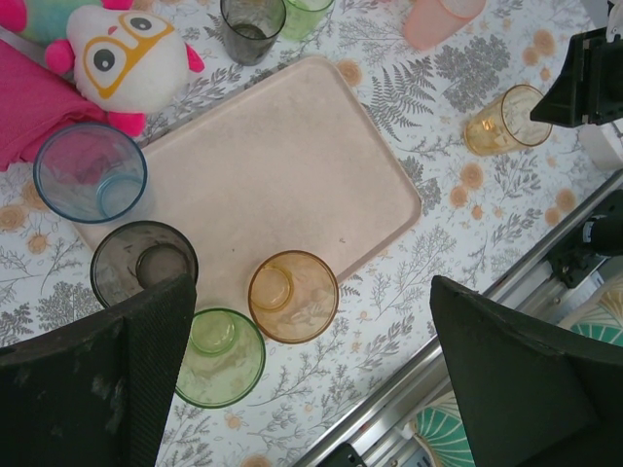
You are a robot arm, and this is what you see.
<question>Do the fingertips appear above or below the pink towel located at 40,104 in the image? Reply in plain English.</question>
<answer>The fingertips appear below the pink towel located at 40,104 in the image.</answer>
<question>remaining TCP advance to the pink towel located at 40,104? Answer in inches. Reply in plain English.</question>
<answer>Looking down the gripper's axis, the fingertips are behind the pink towel located at 40,104 by 9.7 inches.</answer>
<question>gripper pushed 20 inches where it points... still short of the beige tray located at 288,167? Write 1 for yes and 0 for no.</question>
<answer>0</answer>
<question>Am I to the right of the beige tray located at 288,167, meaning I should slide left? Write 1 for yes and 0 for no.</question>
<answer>1</answer>
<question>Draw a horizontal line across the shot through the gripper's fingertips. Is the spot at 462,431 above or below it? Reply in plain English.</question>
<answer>The spot at 462,431 appears below the gripper's fingertips in the shot.</answer>
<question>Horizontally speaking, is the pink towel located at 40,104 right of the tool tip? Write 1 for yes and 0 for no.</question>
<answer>0</answer>
